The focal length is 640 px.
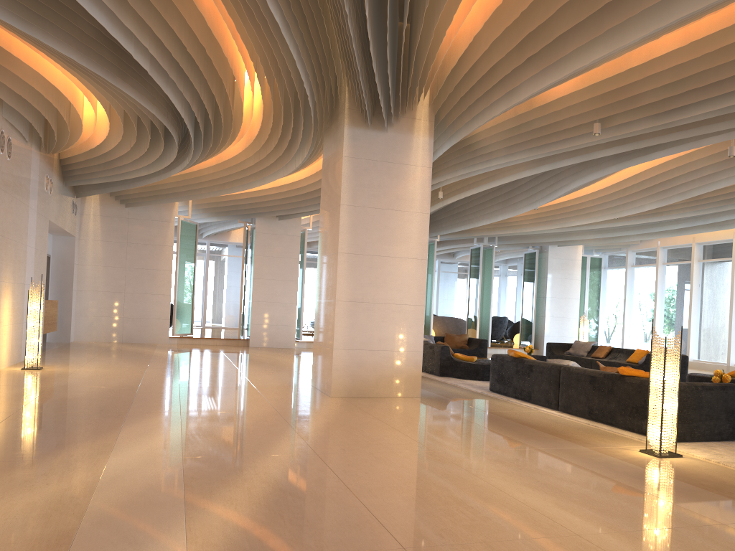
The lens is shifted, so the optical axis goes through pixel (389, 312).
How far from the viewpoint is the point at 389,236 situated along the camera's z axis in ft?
27.7

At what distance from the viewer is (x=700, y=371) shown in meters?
16.5

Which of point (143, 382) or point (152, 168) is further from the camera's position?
point (152, 168)

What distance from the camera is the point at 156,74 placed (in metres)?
6.89

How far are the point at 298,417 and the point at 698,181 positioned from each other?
27.6ft

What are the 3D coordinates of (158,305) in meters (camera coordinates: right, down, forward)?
(-6.10, -0.18, 16.83)

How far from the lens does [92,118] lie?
36.8ft

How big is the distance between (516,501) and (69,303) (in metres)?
14.6

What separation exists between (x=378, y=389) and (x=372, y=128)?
3443 mm

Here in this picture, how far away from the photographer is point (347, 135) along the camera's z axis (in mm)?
8250

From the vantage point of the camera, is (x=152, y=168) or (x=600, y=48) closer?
(x=600, y=48)

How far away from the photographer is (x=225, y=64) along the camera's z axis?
7815mm

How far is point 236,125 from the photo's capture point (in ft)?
35.0

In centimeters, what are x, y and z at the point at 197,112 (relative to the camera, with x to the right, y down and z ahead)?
(-255, -265, 848)

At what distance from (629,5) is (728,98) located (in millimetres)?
2365

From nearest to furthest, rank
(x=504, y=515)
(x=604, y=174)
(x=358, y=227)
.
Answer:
(x=504, y=515)
(x=358, y=227)
(x=604, y=174)

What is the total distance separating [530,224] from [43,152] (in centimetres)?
1138

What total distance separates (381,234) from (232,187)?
626 centimetres

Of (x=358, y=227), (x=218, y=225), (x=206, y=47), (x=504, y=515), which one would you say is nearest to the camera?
(x=504, y=515)

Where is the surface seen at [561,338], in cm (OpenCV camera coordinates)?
(553, 84, 2047)

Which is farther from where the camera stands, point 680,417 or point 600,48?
point 680,417

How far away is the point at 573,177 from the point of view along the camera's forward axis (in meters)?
11.1

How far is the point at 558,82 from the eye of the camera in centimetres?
677
